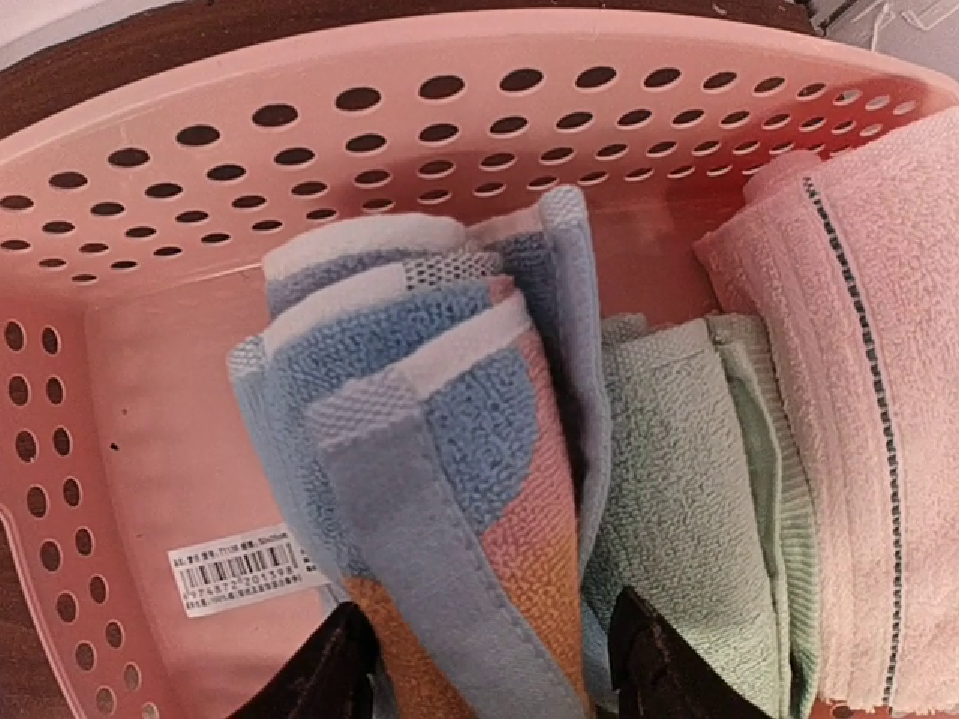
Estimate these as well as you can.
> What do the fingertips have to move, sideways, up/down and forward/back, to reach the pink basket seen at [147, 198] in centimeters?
Left by 7.4 centimeters, up by 8.2 centimeters and forward by 3.1 centimeters
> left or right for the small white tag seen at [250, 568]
Left
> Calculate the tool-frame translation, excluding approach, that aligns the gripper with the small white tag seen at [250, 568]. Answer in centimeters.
Left by 7.3 centimeters and down by 2.5 centimeters
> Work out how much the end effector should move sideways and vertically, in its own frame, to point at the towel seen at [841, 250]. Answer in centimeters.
Right by 7.5 centimeters and up by 7.2 centimeters
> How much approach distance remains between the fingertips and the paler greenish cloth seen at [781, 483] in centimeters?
Approx. 2.7 centimeters
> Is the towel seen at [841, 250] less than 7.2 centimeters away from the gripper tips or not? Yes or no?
No
